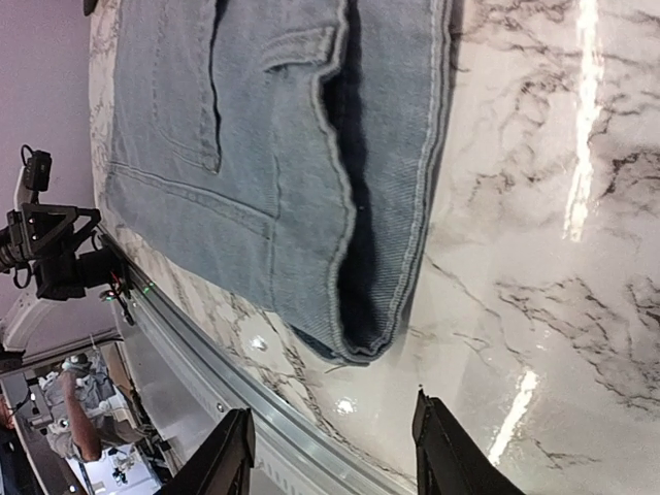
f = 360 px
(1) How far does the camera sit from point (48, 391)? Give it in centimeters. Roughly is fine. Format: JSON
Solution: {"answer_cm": 111}
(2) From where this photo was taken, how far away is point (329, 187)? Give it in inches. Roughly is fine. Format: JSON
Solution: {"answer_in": 5}
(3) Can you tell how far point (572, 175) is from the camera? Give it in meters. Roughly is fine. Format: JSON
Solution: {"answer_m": 0.08}
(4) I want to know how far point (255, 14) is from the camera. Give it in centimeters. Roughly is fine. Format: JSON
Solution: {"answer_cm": 15}
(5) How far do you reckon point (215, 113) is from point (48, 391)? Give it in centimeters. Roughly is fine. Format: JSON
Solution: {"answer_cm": 159}
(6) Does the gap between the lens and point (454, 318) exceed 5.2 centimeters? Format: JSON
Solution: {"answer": true}
